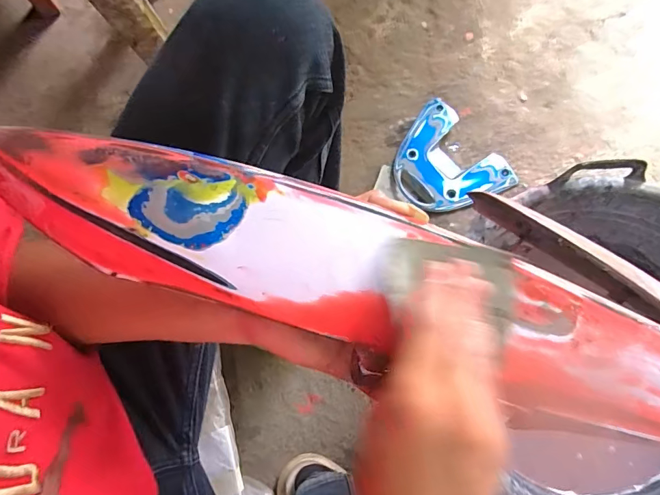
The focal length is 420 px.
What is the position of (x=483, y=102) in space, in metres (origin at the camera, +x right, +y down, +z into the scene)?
(0.290, -0.274, 0.787)

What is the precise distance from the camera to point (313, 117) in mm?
350

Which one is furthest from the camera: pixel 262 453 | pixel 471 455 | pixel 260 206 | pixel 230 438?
pixel 262 453

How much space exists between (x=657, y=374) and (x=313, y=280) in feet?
0.887

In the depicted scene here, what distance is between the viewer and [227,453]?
50.1 cm

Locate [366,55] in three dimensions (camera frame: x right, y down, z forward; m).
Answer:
(0.074, -0.379, 0.837)

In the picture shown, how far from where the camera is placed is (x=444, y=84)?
0.800m

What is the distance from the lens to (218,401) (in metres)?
0.522

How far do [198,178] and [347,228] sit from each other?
94mm

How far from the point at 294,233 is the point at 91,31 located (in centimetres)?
88.4

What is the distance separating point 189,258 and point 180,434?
0.217m

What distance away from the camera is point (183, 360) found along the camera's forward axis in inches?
14.89

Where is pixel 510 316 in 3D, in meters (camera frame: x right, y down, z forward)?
(0.118, 0.045, 0.272)

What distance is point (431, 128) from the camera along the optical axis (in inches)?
29.73

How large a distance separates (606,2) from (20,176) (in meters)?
1.053

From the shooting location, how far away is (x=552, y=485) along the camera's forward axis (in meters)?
0.563

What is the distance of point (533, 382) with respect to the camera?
0.277 m

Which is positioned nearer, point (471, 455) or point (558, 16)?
point (471, 455)

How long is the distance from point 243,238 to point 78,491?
0.657ft

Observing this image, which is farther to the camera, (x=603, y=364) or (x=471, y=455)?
(x=603, y=364)

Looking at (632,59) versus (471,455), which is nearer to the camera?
(471,455)

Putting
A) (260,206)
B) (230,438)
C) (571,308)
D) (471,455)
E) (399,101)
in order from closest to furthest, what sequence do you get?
(471,455) → (260,206) → (571,308) → (230,438) → (399,101)

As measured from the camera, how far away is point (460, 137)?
77.1 cm
